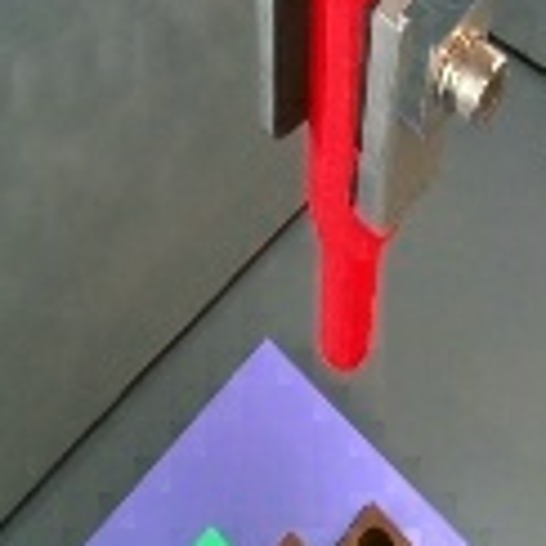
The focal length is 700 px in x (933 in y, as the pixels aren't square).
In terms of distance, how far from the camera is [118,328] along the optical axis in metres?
0.474

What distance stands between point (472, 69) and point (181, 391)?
39.2 centimetres

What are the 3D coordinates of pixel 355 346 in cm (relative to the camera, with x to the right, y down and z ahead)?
(2.4, 1.6, 20.1)

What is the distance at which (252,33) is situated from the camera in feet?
1.739

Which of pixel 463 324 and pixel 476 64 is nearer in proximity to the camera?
pixel 476 64

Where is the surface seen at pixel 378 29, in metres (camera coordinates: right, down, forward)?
(0.018, -0.031, 0.119)

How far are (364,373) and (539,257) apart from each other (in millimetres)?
157

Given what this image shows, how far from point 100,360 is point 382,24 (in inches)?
15.00

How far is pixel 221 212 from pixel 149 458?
142mm

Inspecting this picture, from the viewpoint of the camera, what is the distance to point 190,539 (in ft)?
1.221

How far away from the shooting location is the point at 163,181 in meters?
0.492

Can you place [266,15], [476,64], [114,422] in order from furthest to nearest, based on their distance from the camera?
[114,422]
[266,15]
[476,64]

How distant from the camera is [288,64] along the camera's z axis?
0.145m

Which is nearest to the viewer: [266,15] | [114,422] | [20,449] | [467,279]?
[266,15]

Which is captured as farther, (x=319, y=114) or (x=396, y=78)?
(x=319, y=114)

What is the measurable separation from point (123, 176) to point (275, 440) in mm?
177

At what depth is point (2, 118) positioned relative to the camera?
1.440ft

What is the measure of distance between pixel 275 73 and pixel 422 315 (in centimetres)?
37.9

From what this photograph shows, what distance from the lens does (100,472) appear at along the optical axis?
0.456 m

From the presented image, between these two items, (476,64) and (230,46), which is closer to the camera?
(476,64)

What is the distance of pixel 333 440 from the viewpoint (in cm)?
39.6

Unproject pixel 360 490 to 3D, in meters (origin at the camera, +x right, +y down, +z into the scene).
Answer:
(0.048, 0.089, 0.381)

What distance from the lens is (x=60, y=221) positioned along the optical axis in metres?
0.456
